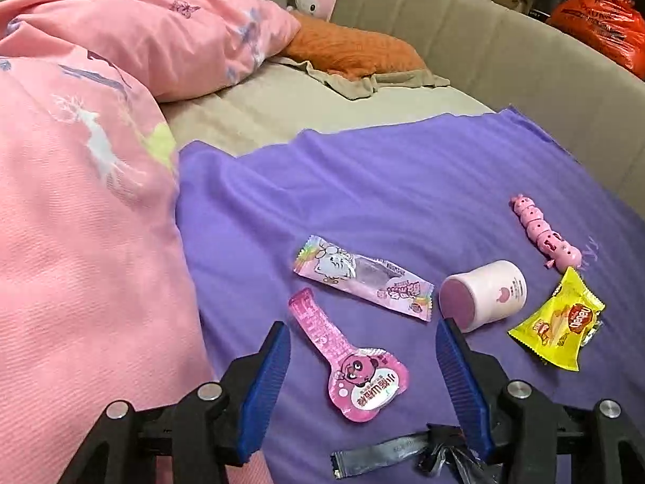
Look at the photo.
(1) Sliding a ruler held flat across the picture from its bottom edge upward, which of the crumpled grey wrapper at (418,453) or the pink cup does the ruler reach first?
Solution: the crumpled grey wrapper
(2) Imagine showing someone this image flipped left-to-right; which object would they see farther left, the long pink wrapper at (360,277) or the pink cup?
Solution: the pink cup
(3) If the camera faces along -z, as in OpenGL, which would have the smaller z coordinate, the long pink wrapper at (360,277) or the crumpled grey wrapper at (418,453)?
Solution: the long pink wrapper
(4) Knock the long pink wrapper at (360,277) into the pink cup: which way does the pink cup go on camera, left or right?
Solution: right
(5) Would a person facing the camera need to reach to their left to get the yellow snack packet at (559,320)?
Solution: yes
